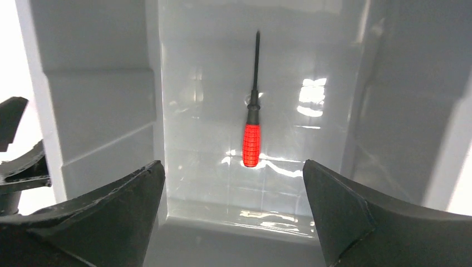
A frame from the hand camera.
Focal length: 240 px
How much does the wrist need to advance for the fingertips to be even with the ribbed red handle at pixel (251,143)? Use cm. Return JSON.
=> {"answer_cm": 10.2}
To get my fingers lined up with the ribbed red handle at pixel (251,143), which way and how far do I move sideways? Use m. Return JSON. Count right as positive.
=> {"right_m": 0.018}
